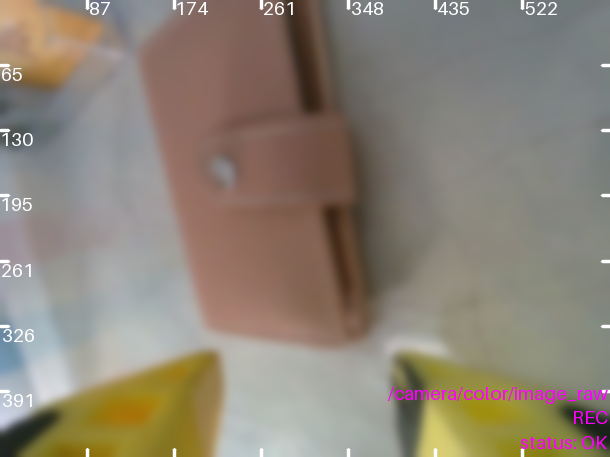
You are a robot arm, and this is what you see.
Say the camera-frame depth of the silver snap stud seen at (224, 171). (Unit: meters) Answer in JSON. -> {"estimate_m": 0.103}
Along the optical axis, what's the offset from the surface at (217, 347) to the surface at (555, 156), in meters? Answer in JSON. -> {"estimate_m": -0.104}
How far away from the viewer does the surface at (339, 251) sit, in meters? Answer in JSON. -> {"estimate_m": 0.097}
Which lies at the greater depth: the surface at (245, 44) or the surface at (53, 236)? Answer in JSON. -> {"estimate": "surface at (53, 236)"}
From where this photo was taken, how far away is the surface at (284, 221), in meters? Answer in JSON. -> {"estimate_m": 0.100}
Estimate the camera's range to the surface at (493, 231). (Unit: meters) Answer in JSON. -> {"estimate_m": 0.084}
